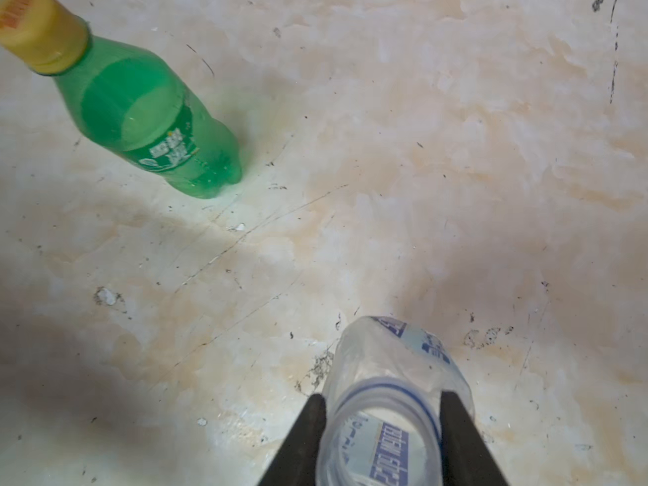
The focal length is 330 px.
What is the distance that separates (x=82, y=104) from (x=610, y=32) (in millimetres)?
422

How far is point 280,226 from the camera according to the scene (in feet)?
0.98

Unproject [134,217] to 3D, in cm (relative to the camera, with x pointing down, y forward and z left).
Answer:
(-2.2, 32.9, 16.2)

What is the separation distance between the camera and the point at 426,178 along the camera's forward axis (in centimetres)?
28.0

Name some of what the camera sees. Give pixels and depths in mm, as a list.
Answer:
- yellow cap [37,29]: 169 mm
- green bottle [148,125]: 217 mm

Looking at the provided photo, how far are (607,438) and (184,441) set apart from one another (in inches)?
12.33

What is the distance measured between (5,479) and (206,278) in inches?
7.61

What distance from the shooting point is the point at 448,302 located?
256 mm

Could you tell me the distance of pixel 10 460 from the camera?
1.006 feet

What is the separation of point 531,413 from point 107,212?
1.266 ft

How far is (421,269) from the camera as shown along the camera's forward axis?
0.27 meters

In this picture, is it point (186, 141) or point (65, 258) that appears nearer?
point (186, 141)

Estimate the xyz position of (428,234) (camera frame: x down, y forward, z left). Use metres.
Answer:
(-0.007, 0.270, -0.089)

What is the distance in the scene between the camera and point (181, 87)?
0.23m

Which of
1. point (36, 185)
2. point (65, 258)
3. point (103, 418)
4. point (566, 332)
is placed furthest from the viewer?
point (36, 185)

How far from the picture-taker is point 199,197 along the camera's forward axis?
307 mm

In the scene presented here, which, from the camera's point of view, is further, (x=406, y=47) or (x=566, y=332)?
(x=406, y=47)

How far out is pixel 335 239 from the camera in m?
0.29
